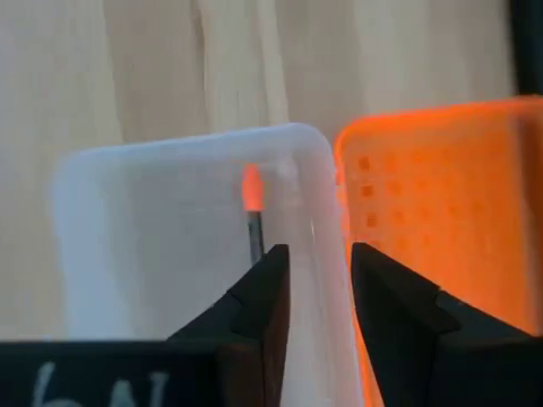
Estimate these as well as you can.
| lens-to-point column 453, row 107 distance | 226 millimetres |
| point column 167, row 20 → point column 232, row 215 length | 118 millimetres |
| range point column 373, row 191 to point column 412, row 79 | 75 millimetres |
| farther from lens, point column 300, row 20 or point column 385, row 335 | point column 300, row 20 |
